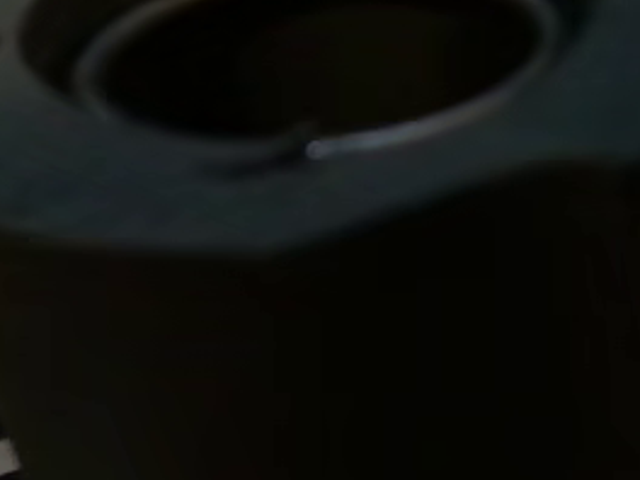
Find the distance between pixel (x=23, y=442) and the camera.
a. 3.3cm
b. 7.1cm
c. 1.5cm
b.

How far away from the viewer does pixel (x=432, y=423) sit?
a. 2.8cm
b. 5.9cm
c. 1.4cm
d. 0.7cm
b.

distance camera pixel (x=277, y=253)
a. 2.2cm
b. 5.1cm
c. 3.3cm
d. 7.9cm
b.

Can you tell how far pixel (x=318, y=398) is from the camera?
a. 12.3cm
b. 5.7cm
b.

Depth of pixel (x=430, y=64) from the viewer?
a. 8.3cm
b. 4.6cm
a.

